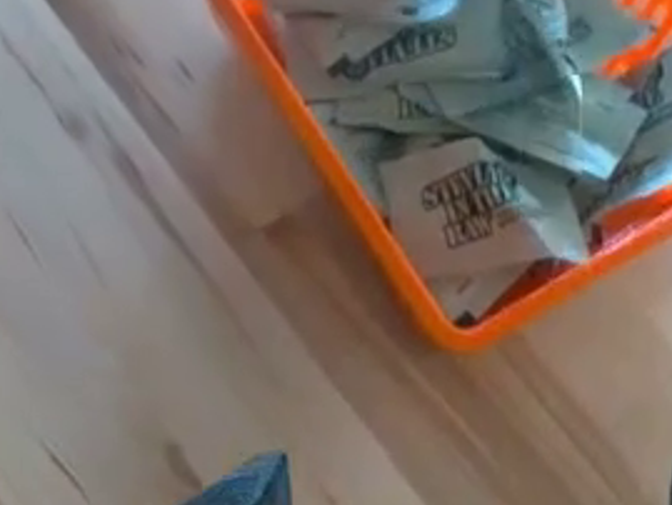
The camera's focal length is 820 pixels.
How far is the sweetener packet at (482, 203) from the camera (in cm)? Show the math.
Physical span ≈ 3.4 cm
Edges: (473, 137), (491, 269)
Span in the image = √((491 − 473)² + (269 − 137)²) = 133 px
Depth = focal length × physical span ÷ span in the image = 820 × 3.4 ÷ 133 = 21.0 cm
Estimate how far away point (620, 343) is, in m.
0.243
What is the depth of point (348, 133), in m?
0.222
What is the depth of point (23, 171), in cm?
23.7
